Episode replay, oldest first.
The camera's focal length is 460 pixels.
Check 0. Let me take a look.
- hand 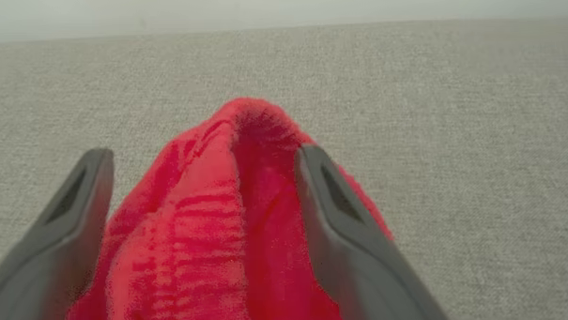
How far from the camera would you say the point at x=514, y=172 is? 21.4 centimetres
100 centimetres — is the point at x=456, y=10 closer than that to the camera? yes
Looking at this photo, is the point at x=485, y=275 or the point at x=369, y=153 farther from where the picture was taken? the point at x=369, y=153
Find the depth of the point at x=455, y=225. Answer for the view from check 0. 19.5 centimetres
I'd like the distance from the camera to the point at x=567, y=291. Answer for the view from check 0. 17.2 centimetres
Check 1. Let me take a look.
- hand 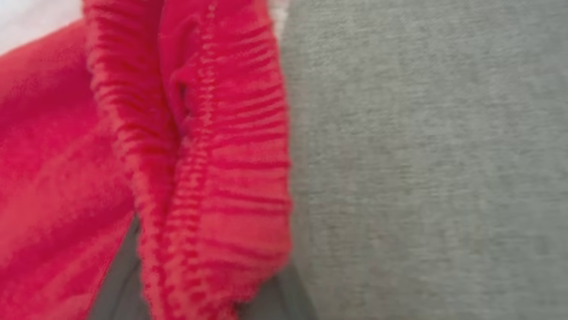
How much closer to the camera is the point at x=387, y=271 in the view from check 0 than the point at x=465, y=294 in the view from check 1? 3.8 centimetres
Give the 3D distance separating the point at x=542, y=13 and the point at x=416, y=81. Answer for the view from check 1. 4.8 centimetres
